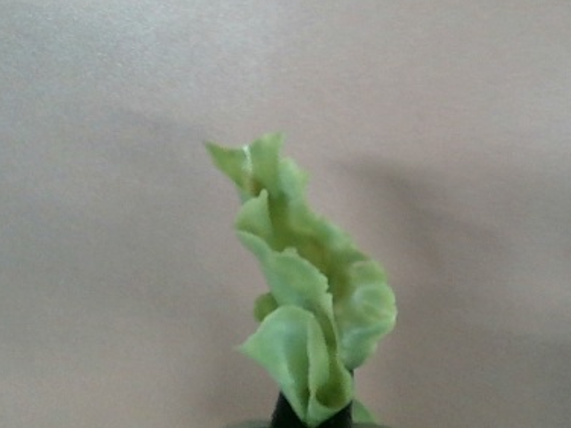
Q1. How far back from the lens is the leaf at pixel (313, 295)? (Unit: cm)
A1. 14.5 cm.

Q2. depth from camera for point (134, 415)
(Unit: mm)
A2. 272 mm.

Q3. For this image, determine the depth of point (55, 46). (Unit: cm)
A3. 24.6 cm.

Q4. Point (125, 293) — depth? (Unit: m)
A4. 0.261 m.

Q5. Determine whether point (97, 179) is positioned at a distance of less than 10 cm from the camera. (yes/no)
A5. No.

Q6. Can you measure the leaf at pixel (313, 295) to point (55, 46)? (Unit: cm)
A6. 16.7 cm.

